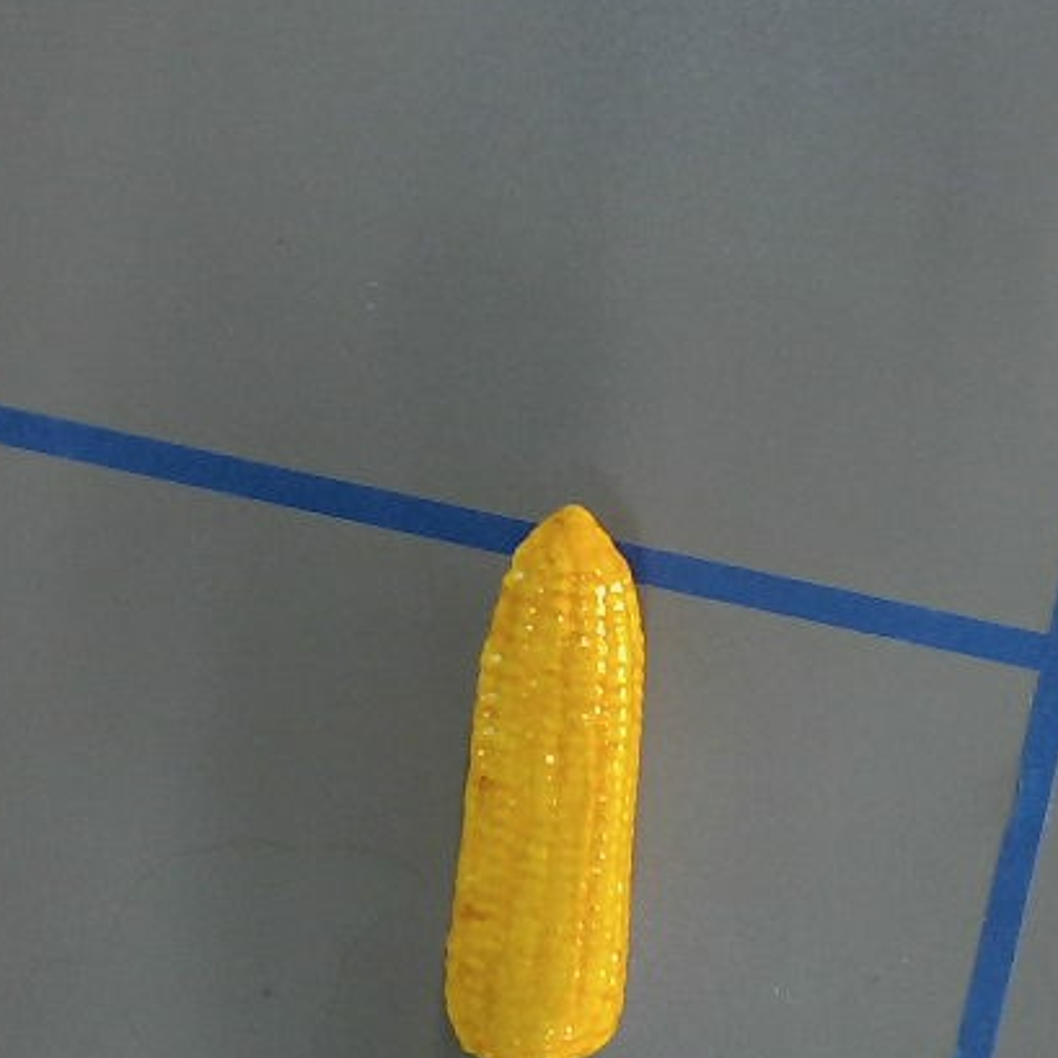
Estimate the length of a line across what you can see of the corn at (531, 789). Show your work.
Actual size ≈ 4.0 cm
Endpoints: (467, 786), (635, 796)
Size in pixels = √((635 − 467)² + (796 − 786)²) = 168 px
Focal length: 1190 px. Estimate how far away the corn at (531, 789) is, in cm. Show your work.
Depth = focal length × actual size / size in pixels = 1190 × 4.0 / 168 = 28.3 cm
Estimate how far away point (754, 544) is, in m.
0.316
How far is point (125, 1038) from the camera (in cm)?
31.6
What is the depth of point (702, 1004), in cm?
31.9
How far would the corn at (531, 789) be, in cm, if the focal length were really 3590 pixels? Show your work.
Depth = focal length × actual size / size in pixels = 3590 × 4.0 / 168 = 85.5 cm
